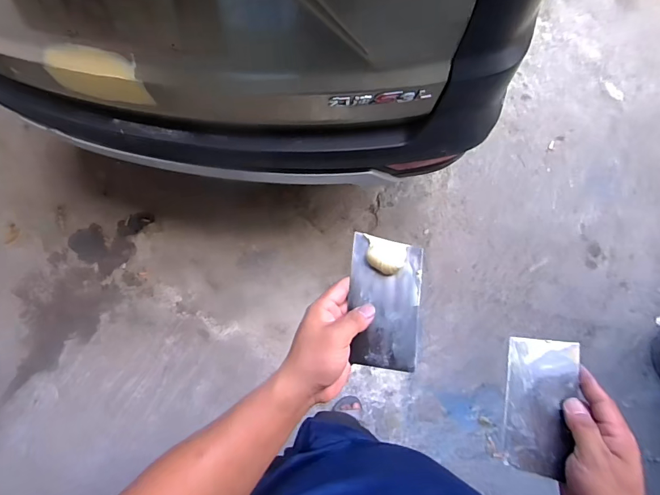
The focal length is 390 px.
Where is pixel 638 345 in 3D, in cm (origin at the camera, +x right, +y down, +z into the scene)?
(109.3, 34.6, 151.8)

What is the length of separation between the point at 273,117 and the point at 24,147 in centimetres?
138.8

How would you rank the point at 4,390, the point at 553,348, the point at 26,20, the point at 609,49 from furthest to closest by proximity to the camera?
the point at 609,49 > the point at 4,390 > the point at 26,20 > the point at 553,348

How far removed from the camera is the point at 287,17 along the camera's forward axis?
106.1 cm

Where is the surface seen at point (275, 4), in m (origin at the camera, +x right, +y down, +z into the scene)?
(-0.149, -0.658, 1.028)

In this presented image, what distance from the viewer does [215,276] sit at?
1544 mm

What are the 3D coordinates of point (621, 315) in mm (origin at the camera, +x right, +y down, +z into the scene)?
(1065, 246, 1555)

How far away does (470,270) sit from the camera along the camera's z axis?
61.26 inches

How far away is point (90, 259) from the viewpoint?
154.7 centimetres

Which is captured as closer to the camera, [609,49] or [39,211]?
[39,211]

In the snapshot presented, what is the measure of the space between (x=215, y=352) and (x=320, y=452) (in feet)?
3.264

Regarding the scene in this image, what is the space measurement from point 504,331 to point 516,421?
3.711 feet

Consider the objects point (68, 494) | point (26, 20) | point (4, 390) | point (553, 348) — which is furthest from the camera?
point (4, 390)

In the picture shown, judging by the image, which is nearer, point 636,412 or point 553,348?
point 553,348

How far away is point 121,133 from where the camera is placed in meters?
0.952

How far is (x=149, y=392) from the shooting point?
1324mm

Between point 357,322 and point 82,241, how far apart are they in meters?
1.613

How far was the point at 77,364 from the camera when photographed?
1346mm

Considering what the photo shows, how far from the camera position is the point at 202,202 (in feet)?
5.068

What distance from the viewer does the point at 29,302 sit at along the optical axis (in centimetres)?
142.8

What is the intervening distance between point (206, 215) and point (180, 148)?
23.02 inches

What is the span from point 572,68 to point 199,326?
6.695 feet

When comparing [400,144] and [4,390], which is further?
[4,390]
